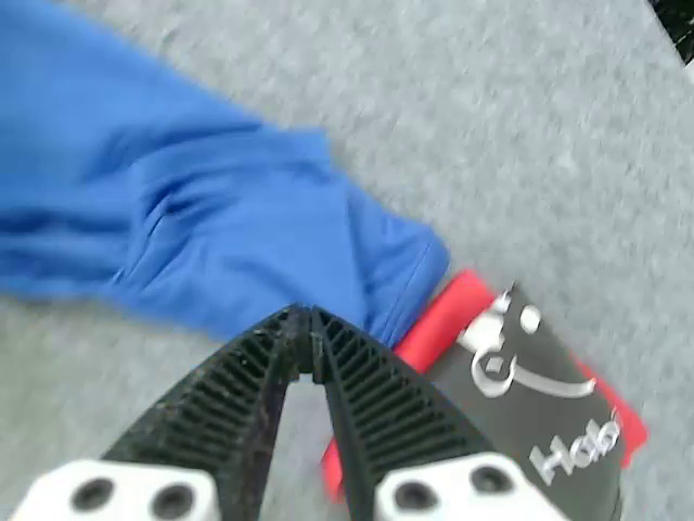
Prompt: Is the spot at pixel [608, 72] in front of the spot at pixel [91, 369], as seen from the camera? Return a boolean.
Response: false

Prompt: how far apart the spot at pixel [305, 441] and the spot at pixel [91, 369]
Use centimeters. Digits only.
Response: 13

Prompt: The spot at pixel [568, 160] is how far from the camera? Use centimeters. Digits only.
Response: 31

Prompt: Is the spot at pixel [104, 433] out past 10 cm from the camera? Return a boolean.
Response: true

